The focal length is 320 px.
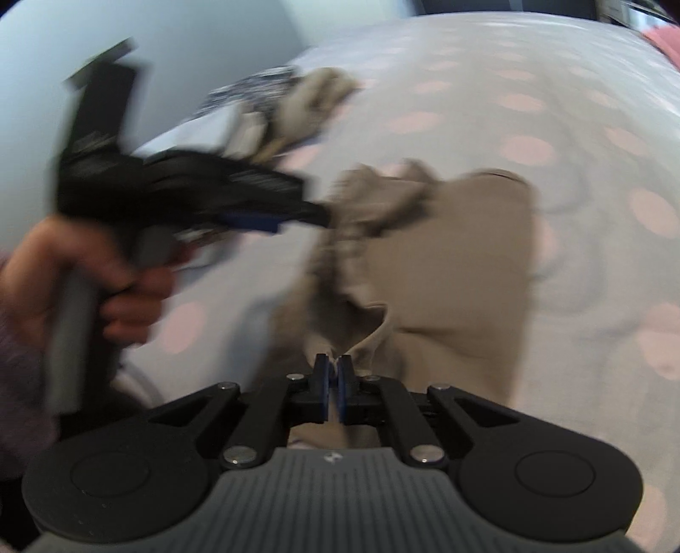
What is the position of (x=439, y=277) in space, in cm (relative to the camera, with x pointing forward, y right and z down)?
(24.8, 8.1, -1.0)

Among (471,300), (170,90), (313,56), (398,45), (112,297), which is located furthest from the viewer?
(170,90)

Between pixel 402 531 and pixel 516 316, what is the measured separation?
0.713 feet

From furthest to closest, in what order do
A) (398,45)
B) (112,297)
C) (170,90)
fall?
(170,90) → (398,45) → (112,297)

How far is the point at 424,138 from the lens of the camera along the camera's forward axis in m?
0.398

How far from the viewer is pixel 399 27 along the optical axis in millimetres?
1011

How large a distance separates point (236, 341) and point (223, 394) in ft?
0.800

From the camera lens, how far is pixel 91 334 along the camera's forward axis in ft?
0.473

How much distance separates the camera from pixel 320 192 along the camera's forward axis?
15.75 inches

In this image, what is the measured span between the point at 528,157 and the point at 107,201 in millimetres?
411

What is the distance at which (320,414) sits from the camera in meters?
0.089

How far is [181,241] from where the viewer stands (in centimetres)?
17.8

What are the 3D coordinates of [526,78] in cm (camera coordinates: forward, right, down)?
(44.2, 36.9, -41.3)

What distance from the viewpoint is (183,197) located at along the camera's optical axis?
145mm

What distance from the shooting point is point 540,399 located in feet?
0.612

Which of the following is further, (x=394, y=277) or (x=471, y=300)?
(x=394, y=277)

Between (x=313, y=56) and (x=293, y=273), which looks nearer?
(x=293, y=273)

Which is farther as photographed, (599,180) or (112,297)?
(599,180)

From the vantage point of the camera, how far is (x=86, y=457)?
0.044 m

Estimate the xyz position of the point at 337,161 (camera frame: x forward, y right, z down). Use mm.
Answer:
(433, -1, -183)

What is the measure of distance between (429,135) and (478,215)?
205 mm

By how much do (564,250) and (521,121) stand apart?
24.9 cm

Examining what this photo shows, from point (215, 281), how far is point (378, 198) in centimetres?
22.3
